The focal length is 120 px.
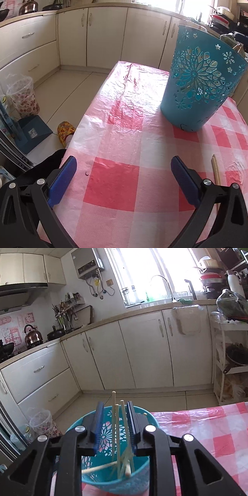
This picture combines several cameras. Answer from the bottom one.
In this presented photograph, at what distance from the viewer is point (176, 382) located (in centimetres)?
105.6

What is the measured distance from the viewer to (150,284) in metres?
1.23

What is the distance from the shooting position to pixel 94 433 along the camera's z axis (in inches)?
2.84

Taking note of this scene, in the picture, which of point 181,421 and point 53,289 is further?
point 53,289

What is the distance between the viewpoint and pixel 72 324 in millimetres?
1625

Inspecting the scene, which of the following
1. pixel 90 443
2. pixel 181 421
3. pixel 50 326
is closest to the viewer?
pixel 90 443

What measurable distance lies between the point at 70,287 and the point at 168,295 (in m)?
1.44

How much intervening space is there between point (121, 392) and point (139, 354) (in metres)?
0.48

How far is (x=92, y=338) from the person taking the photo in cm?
115.5

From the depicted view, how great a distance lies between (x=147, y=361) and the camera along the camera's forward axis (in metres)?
1.07

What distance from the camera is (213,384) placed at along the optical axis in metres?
0.91

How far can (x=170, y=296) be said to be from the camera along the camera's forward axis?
1.23 m

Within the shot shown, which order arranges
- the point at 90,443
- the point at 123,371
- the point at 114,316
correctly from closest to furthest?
the point at 90,443 → the point at 114,316 → the point at 123,371

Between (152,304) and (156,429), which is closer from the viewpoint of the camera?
(156,429)

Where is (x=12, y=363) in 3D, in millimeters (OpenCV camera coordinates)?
(-953, -79, 740)

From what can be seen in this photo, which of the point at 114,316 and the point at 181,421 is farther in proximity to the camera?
the point at 114,316

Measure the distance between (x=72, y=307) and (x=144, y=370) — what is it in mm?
1371

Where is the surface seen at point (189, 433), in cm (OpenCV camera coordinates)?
(17.2, 15.4, 25.8)

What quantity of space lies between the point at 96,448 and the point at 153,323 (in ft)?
3.21

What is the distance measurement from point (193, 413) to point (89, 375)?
1224 mm

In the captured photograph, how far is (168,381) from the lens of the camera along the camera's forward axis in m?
1.08

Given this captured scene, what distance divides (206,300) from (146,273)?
3.050ft

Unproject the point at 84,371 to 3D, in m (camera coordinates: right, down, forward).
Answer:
(-0.455, -0.007, 1.379)
